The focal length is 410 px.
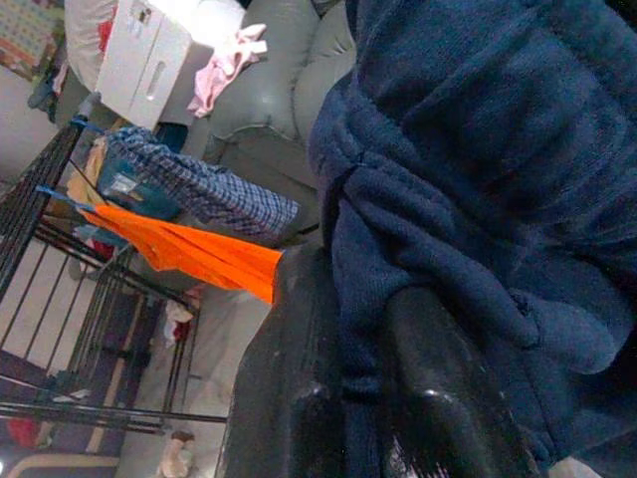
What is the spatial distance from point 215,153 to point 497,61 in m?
1.070

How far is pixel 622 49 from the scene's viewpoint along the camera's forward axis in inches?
2.60

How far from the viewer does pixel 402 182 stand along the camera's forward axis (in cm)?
7.5

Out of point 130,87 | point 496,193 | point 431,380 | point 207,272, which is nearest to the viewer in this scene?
point 431,380

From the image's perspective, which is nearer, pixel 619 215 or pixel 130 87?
pixel 619 215

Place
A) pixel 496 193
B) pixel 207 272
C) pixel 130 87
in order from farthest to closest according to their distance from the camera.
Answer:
1. pixel 130 87
2. pixel 207 272
3. pixel 496 193

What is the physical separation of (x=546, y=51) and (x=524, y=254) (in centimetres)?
4.3

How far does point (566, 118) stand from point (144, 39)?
1.176 m

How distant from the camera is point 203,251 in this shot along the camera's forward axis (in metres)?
0.808

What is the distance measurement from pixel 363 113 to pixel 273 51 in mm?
1040

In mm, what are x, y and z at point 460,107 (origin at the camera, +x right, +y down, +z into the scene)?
(25, -23, 70)

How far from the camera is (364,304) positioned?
7.0cm

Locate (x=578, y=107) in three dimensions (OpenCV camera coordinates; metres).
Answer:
(0.045, -0.023, 0.069)

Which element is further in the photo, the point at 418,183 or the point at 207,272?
the point at 207,272

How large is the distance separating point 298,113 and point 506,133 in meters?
0.927

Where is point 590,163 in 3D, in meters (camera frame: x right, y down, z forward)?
(0.050, -0.014, 0.072)

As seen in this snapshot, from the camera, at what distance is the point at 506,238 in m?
0.088

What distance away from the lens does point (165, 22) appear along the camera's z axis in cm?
98.4

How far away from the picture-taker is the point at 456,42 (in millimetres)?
66

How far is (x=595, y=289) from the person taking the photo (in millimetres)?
99

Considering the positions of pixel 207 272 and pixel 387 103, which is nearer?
pixel 387 103

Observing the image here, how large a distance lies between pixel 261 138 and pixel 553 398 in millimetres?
955

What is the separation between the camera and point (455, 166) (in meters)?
0.077
